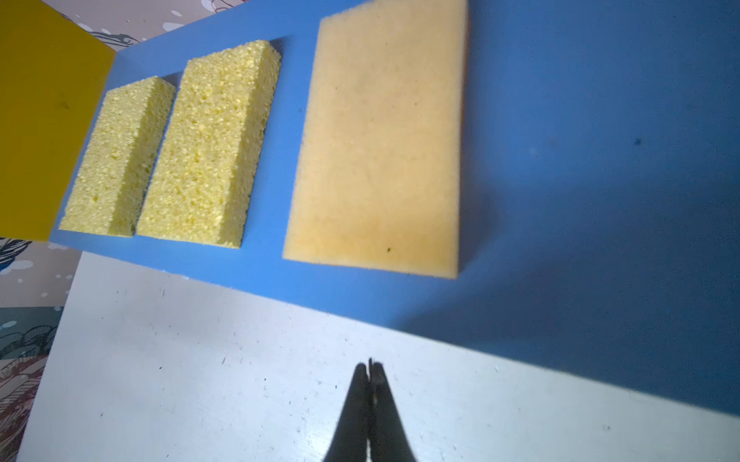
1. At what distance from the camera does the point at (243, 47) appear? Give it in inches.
Around 6.5 inches.
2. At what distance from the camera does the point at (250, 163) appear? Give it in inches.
Around 6.0 inches.
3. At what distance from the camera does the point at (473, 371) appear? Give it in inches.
Around 8.5 inches.
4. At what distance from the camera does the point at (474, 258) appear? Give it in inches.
Around 3.9 inches.
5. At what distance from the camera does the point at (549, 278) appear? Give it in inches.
Around 3.5 inches.
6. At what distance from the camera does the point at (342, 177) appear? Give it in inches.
Around 4.2 inches.
